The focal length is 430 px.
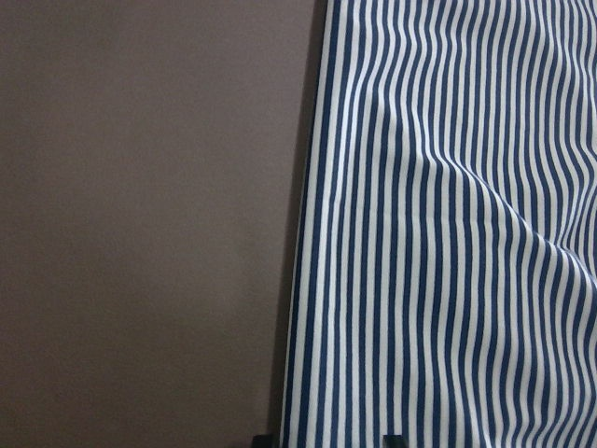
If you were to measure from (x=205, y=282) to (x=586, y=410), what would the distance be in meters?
0.182

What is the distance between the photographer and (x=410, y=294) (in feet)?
0.589

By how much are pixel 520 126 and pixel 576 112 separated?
3.9 centimetres

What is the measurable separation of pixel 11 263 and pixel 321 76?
0.443 ft

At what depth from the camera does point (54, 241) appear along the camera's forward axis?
0.474 ft

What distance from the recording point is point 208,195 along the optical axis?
163 millimetres

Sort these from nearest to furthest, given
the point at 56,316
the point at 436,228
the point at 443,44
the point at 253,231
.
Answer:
the point at 56,316 → the point at 253,231 → the point at 436,228 → the point at 443,44

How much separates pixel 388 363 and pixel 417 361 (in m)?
0.013

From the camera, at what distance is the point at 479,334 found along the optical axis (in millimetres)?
185

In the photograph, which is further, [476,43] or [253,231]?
[476,43]

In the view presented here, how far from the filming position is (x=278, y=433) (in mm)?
158

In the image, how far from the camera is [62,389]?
139mm

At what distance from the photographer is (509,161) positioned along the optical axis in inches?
8.23

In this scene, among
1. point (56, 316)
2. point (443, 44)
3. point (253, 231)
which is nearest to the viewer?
point (56, 316)

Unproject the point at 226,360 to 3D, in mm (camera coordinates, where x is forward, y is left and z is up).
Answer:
(156, 26, -48)

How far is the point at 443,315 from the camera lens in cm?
18.2

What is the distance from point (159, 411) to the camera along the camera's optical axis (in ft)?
0.482

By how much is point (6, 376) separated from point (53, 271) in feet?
0.115

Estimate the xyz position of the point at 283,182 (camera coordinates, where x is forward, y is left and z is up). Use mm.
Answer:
(173, 6, 18)

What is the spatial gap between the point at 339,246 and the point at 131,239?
3.07 inches

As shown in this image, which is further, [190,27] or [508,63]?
[508,63]

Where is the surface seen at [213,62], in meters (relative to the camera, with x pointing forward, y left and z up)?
(0.171, 0.034, 0.065)

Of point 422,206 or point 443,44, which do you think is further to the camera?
point 443,44
